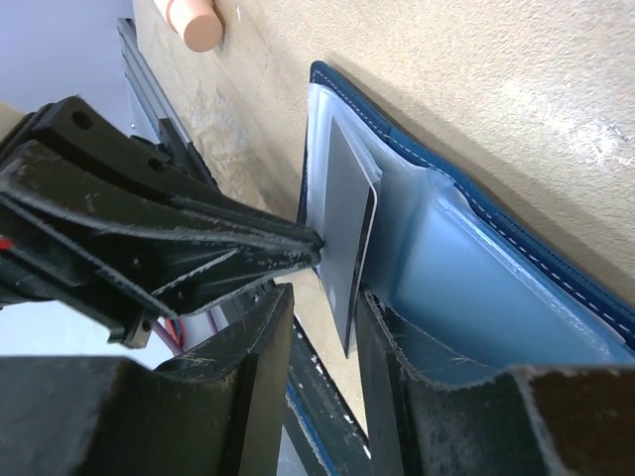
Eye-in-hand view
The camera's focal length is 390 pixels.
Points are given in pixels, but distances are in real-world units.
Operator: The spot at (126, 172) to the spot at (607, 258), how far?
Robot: 0.166 m
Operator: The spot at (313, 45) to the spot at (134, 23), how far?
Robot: 0.437 m
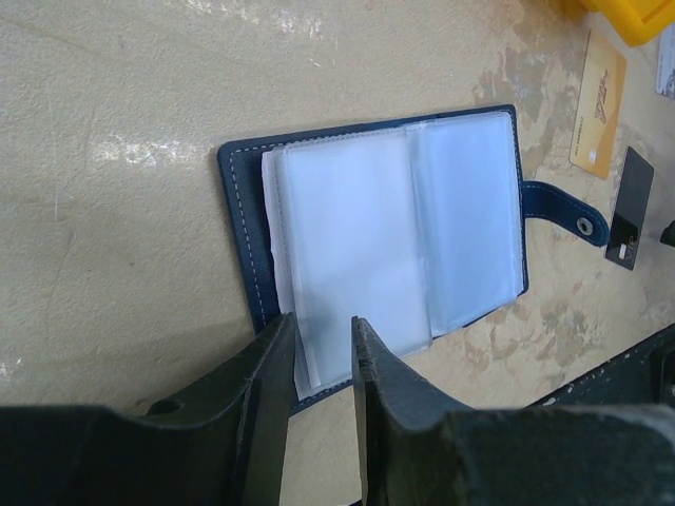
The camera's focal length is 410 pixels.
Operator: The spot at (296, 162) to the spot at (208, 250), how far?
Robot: 0.042 m
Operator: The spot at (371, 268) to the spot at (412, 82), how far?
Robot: 0.085 m
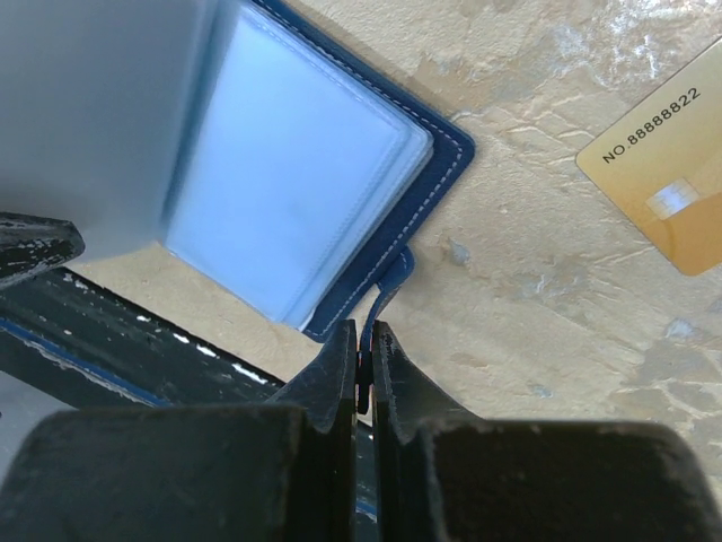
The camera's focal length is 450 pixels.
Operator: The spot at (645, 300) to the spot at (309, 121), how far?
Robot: 0.119 m
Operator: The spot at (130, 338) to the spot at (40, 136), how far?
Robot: 0.139 m
